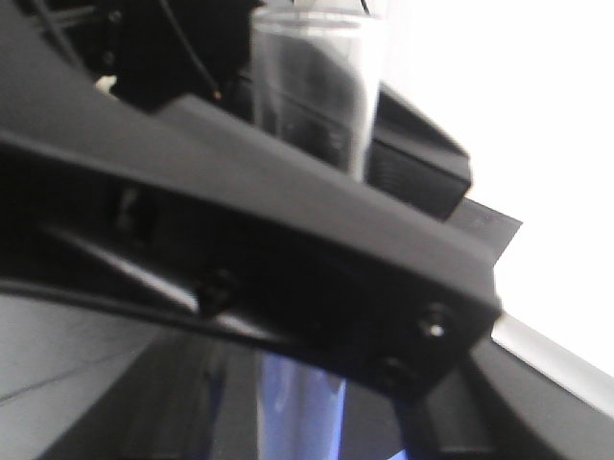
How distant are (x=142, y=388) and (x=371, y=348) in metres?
0.040

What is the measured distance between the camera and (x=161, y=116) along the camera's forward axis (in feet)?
0.204

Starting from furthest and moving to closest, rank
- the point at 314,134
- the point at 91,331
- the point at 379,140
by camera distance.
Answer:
the point at 91,331 → the point at 379,140 → the point at 314,134

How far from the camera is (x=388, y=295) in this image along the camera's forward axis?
0.060 metres

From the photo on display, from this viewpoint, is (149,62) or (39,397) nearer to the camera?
(149,62)

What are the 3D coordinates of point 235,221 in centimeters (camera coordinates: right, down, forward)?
(-0.8, 0.1, 5.4)

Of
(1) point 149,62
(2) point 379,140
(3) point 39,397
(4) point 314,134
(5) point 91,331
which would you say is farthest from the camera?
(5) point 91,331

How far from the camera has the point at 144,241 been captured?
57 millimetres

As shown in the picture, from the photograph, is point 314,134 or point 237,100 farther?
point 237,100

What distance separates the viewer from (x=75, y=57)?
0.146 m

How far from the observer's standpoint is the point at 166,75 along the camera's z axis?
161 millimetres

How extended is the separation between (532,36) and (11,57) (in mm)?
689

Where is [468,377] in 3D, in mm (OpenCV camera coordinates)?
(29, 29, 85)

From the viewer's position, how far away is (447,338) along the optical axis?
6.3cm

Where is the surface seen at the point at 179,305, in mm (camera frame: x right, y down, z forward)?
(-16, 12, 61)

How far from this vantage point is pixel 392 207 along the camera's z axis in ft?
0.215

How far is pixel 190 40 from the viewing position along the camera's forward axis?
0.154 meters

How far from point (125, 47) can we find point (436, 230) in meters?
0.132

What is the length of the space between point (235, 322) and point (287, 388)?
0.155 ft

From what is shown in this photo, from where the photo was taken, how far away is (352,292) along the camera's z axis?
6.1 centimetres

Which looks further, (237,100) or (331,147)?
(237,100)

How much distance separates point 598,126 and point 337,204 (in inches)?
24.78

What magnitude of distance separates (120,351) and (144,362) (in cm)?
38.4
